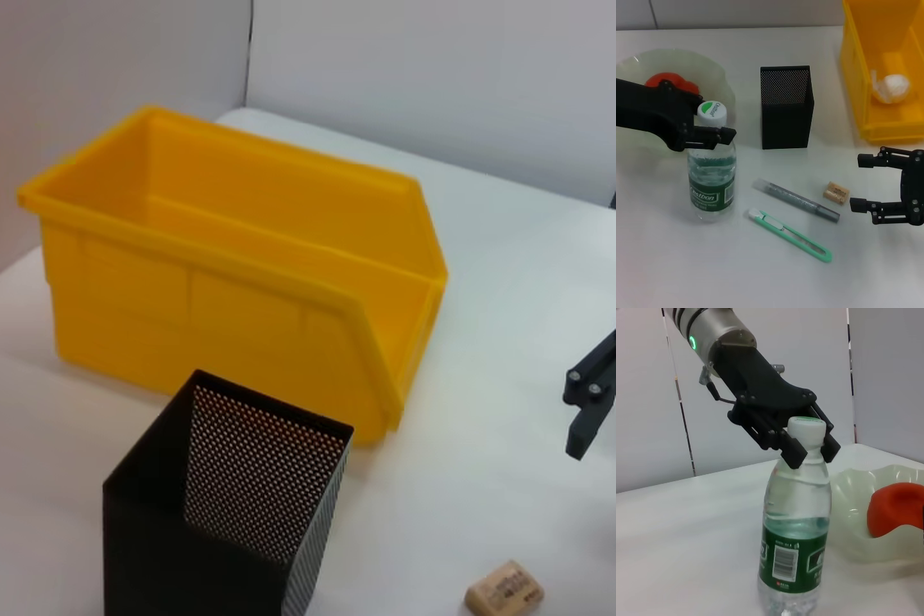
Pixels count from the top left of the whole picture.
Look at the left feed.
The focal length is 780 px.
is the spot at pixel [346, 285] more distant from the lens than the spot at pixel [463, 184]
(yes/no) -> no
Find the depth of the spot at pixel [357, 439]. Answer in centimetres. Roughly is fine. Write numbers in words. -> forty-three centimetres
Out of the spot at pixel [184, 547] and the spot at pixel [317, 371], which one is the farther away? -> the spot at pixel [317, 371]
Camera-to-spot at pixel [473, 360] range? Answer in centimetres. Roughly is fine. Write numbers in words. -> fifty-five centimetres
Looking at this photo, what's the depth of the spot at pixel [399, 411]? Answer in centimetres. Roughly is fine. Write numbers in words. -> forty-one centimetres
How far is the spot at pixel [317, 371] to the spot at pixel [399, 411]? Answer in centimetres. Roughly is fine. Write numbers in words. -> five centimetres
